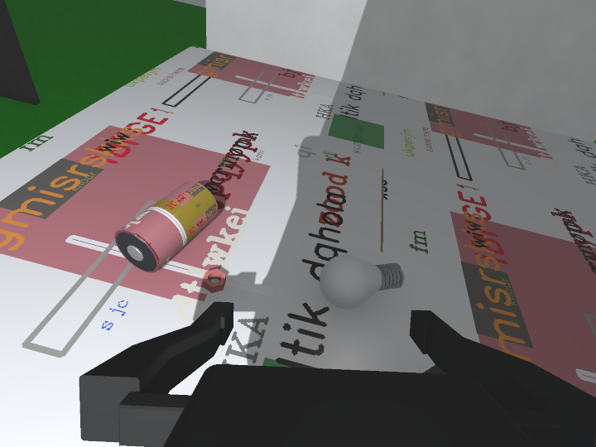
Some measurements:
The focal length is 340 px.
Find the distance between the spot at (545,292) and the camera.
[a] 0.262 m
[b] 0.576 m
[a] 0.262 m
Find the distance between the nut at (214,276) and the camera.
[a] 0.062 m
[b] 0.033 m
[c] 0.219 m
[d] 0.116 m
[c] 0.219 m
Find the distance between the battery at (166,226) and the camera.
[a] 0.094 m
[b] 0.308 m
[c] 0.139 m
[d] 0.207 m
[d] 0.207 m
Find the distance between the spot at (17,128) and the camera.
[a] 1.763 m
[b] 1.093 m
[a] 1.763 m
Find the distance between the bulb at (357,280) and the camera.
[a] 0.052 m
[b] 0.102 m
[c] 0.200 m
[c] 0.200 m
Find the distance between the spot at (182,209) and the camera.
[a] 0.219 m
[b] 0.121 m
[a] 0.219 m
